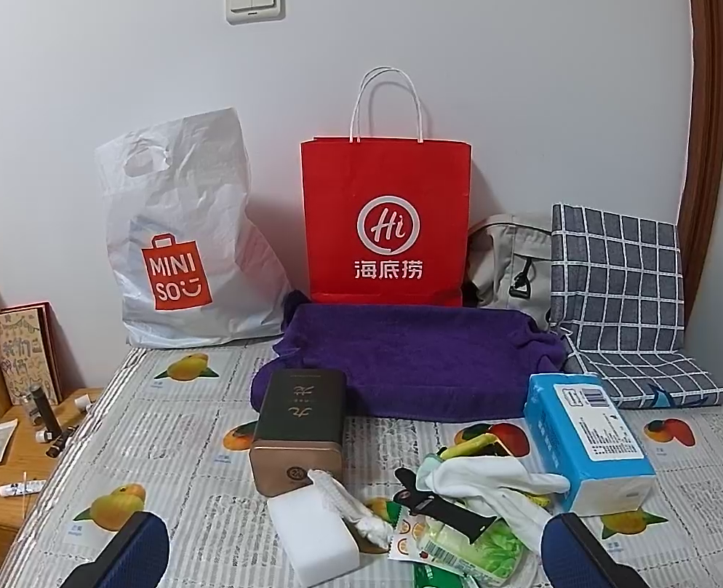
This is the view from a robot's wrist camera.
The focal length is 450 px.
Of the two, the point at 643,175 and the white MINISO bag located at 179,240, the farther is the point at 643,175.
As for the blue tissue pack located at 590,451 and the grey bag located at 506,262, the farther away is the grey bag.
The 3D distance between the dark tin box located at 300,440 and the blue tissue pack located at 590,451 comes to 25.6 cm.
Measured point to point, the white MINISO bag located at 179,240 and the folded purple towel located at 408,356 are 32.7 cm apart.
The segment joining the white glove located at 499,491 and the red paper bag located at 386,218 has a length of 39.7 cm.
